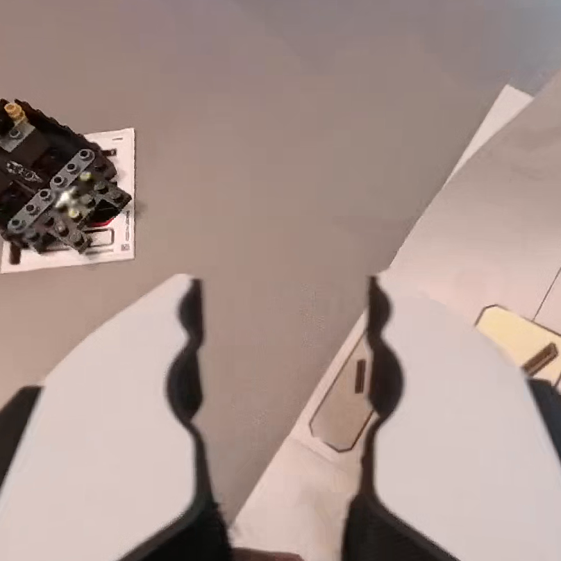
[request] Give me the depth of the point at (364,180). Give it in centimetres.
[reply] Around 24.3 cm.
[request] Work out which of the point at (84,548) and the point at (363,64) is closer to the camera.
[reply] The point at (84,548), it seems.
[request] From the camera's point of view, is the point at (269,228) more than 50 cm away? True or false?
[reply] false
